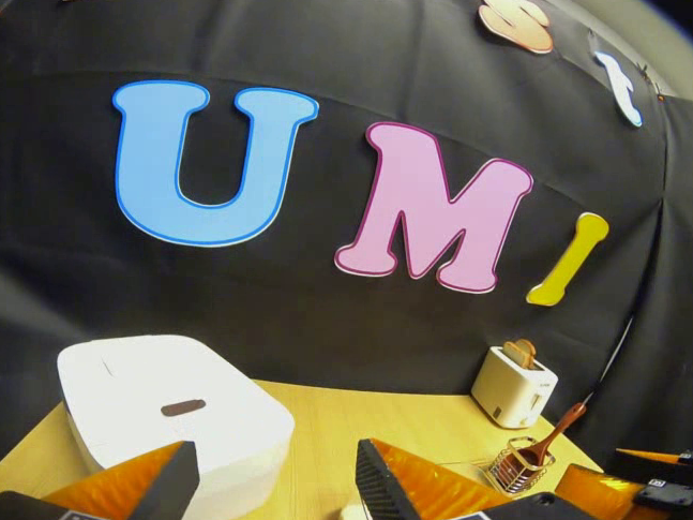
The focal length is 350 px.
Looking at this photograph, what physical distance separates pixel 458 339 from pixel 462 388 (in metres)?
0.196

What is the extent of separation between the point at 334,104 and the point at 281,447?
1.784 ft

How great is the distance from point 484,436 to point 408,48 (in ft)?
2.908

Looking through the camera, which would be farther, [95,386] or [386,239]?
[386,239]

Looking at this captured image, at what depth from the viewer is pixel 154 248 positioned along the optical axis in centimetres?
52.1

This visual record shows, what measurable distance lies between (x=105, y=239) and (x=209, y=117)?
0.984 feet

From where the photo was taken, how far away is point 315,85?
487mm

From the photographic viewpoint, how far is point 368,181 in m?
0.560

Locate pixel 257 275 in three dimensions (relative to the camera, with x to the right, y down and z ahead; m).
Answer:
(-0.154, 0.029, 0.583)

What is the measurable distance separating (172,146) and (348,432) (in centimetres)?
66.5

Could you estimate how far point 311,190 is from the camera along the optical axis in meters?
0.545

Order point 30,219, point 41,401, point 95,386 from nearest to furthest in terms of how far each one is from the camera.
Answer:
point 95,386
point 30,219
point 41,401

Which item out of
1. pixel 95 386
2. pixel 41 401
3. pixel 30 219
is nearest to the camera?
pixel 95 386

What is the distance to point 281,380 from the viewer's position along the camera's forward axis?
695mm

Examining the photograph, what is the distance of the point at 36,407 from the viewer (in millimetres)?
488

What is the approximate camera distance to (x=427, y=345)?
0.724 meters

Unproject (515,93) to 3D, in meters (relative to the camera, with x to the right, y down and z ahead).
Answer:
(0.360, -0.384, 0.561)

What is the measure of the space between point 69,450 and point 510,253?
89.2 centimetres

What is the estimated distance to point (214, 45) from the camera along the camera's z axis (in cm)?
42.8

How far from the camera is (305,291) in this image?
2.013ft

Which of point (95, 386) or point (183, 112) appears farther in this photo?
point (183, 112)

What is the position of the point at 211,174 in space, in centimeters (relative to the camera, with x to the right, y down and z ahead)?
(-20.7, -16.0, 50.0)

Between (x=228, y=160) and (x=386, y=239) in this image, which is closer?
(x=228, y=160)
